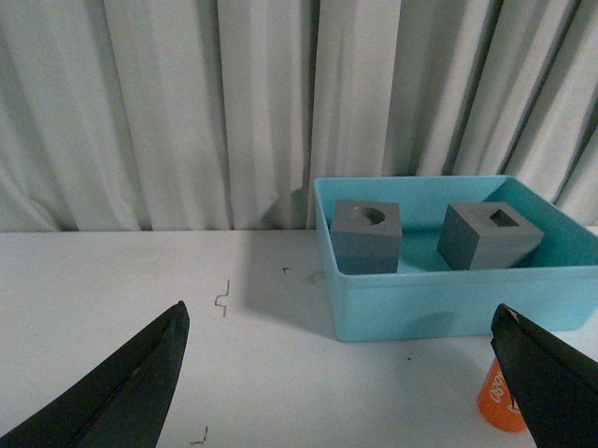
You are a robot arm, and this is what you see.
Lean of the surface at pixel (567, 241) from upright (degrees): 10
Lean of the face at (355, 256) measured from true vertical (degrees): 0
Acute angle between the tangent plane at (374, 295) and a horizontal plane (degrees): 85
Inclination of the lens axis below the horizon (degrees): 31
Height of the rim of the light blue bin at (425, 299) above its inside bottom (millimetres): 100
